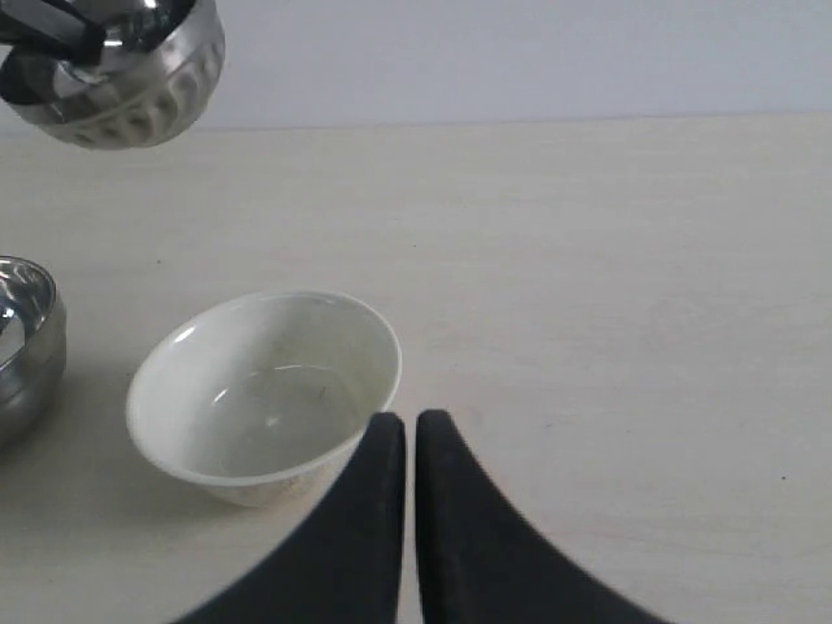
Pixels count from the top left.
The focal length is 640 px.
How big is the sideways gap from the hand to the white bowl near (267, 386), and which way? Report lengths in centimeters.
8.0 centimeters to the left
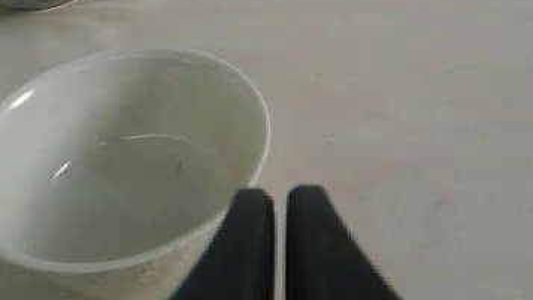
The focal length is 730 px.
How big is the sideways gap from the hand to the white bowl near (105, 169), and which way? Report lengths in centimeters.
8.4 centimeters to the left
